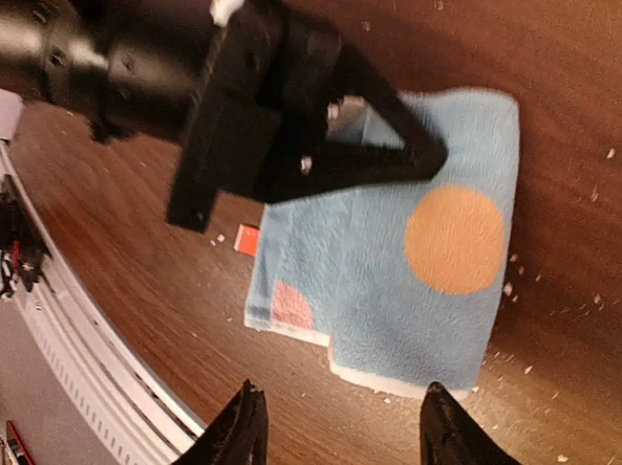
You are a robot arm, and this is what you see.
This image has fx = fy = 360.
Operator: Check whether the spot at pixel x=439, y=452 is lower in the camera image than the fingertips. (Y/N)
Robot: Y.
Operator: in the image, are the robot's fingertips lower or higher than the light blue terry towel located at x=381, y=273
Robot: The robot's fingertips are lower in the image.
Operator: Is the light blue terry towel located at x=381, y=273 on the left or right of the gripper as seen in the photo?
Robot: That's right.
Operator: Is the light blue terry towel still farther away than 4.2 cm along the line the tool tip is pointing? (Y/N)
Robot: Y.
